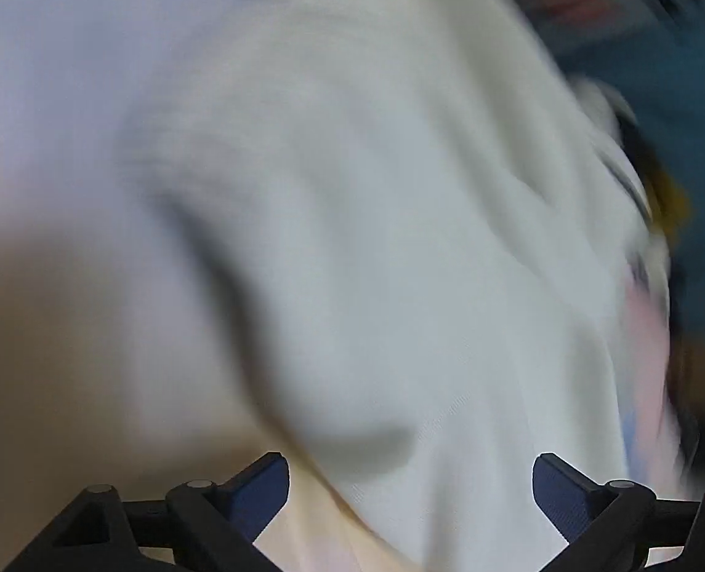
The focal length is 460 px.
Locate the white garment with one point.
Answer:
(384, 243)

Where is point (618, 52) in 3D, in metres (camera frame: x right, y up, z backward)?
(0.881, 0.866, -1.266)

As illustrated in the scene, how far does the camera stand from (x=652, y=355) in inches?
28.76

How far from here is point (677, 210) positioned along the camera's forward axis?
123.5 cm

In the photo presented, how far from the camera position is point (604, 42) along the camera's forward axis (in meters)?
1.270

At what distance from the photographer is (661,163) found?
1.420 metres

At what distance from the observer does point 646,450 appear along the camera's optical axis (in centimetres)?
71.0

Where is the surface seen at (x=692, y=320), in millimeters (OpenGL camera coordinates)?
(1559, -105, -1695)

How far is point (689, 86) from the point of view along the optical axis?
1.193m

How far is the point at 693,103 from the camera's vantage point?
1.219m

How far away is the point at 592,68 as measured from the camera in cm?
135.0
